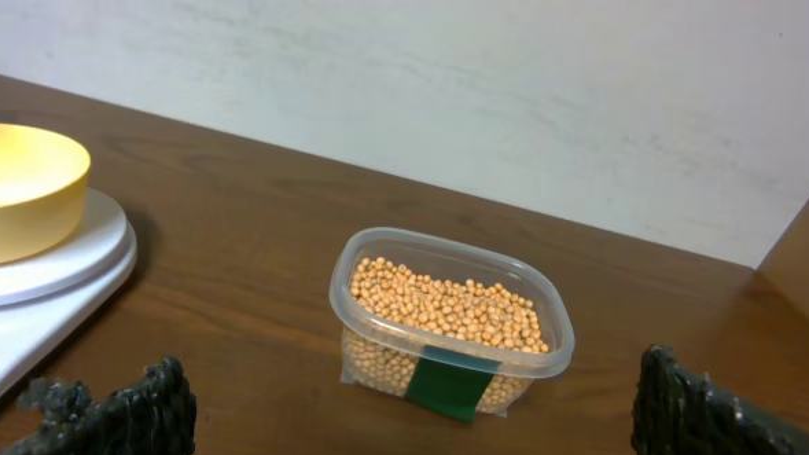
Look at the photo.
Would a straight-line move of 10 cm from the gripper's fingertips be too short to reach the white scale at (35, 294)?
Yes
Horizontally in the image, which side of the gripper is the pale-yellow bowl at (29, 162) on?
Left
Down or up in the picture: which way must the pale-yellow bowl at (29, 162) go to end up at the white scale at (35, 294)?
Down
